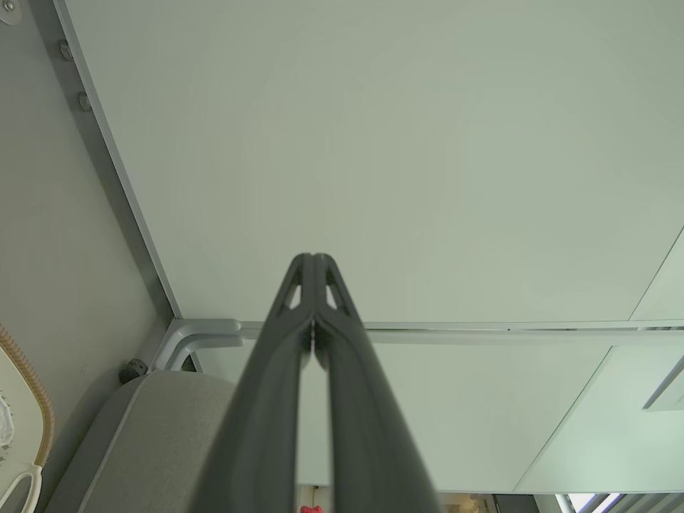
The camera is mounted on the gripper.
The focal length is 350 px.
Quick one: pixel x=17, y=463 or pixel x=430, y=353, which is farther out from the camera?
Pixel x=430, y=353.
If you measured straight from pixel x=417, y=199 to pixel x=430, y=353 with a ruler, what would you get? Round it. Say it as you would aloud.
Eighteen inches.
Could you estimate how far pixel x=80, y=362 is from the camera? Round it. Say it as you would aloud.
Twenty-four inches.
